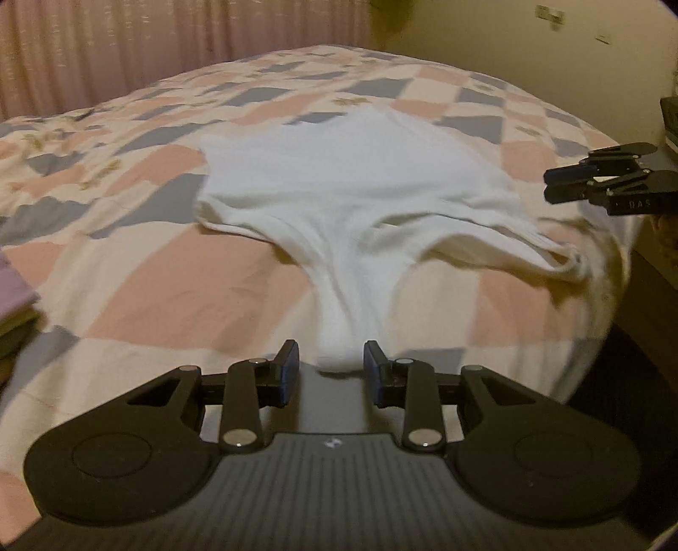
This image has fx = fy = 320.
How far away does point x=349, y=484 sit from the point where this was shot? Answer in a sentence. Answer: As far as I can tell, point x=349, y=484 is 4.7 cm from the camera.
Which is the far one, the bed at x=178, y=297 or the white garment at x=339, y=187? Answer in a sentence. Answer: As for the bed at x=178, y=297 and the white garment at x=339, y=187, the farther away is the white garment.
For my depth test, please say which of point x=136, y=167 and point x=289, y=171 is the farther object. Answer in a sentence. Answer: For point x=136, y=167 versus point x=289, y=171, the deeper object is point x=136, y=167.
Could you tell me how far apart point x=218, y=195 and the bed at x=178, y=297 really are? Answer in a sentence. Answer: Between point x=218, y=195 and the bed at x=178, y=297, the distance is 11.0 cm.
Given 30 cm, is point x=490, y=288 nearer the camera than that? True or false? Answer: True.
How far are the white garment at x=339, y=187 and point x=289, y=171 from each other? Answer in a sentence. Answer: Taking depth into account, the white garment at x=339, y=187 and point x=289, y=171 are 7.3 cm apart.
